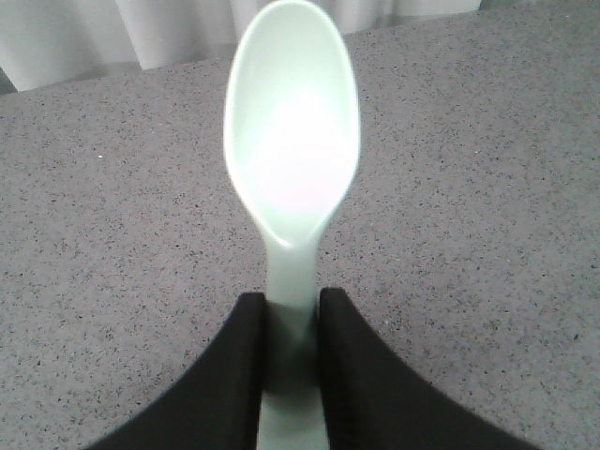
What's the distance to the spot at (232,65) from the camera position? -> about 0.563 metres
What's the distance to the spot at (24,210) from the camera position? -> about 0.472 metres
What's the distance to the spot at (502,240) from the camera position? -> about 0.433 metres
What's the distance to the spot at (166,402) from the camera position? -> about 0.071 metres
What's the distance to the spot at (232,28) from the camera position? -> about 0.572 metres
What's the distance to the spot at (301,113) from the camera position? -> about 0.132 metres
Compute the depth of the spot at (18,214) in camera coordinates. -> about 0.470 metres
